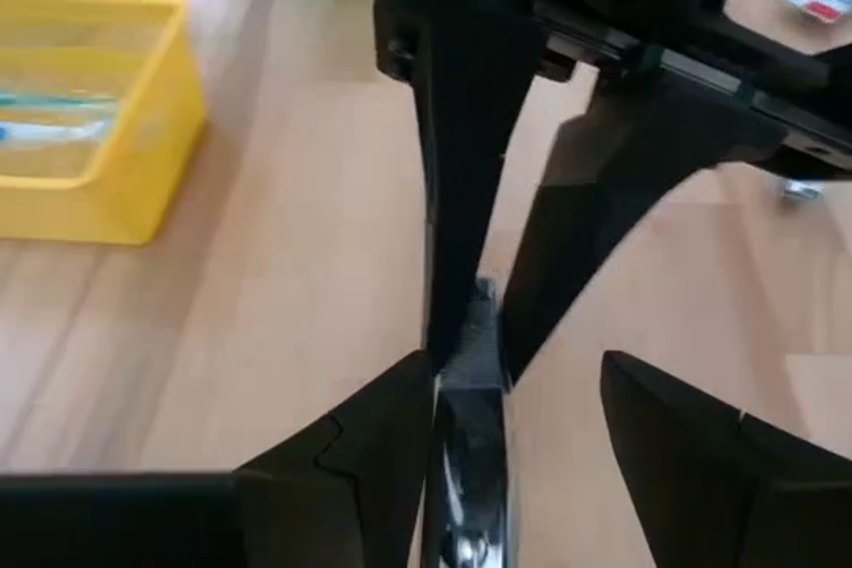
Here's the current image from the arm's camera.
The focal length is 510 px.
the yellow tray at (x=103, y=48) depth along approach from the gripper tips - 18.4 cm
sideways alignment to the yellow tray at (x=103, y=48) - left 19.8 cm
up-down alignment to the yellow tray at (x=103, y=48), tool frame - up 8.3 cm
